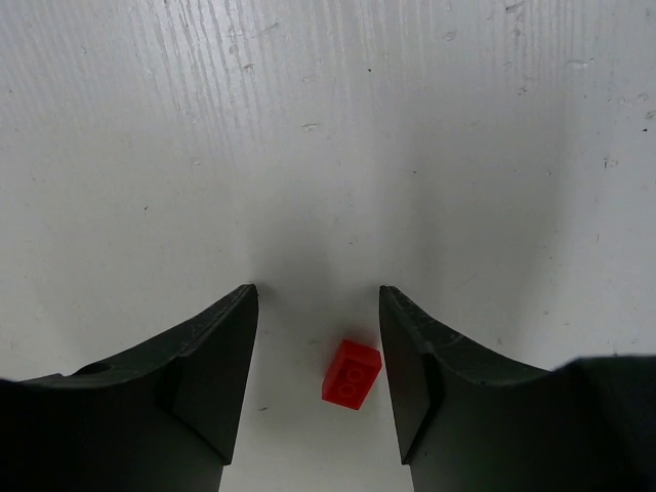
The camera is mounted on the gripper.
Find the distance between the point at (30, 229) and the camera. Roughly is fine. -> Estimated at 0.15 m.
From where the camera stands, is the point at (571, 300) or the point at (556, 105) closer? -> That would be the point at (556, 105).
From the camera, how far is the point at (456, 216)? Roughly is fine. -> Maybe 0.14 m.
If I'm looking through this camera, how far away is the point at (243, 264)? Roughly is fine. -> Depth: 0.15 m.
Depth reading at the point at (175, 25)? Roughly is fine. -> The point at (175, 25) sits about 0.12 m away.
How far do you reckon the point at (30, 229) is from the point at (243, 264)? Roughly is fine. -> Estimated: 0.08 m.
